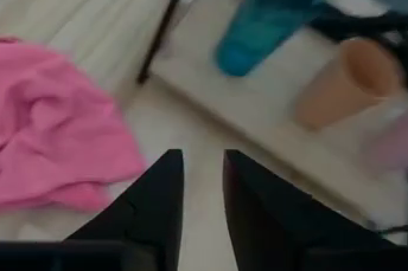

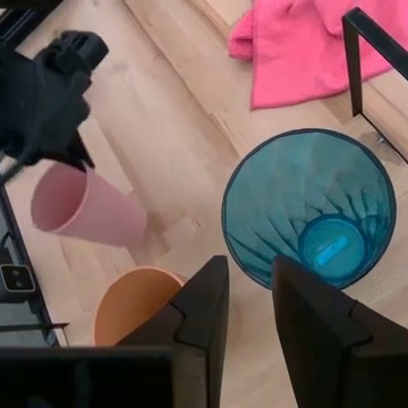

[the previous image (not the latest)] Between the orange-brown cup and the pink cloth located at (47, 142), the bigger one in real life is the pink cloth.
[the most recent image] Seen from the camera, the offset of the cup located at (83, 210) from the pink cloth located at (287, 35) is 8.4 in left, 8.4 in down and 3.8 in back.
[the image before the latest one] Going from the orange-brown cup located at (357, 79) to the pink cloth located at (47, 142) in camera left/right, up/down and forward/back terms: 14.7 in left, 2.9 in down and 1.7 in back.
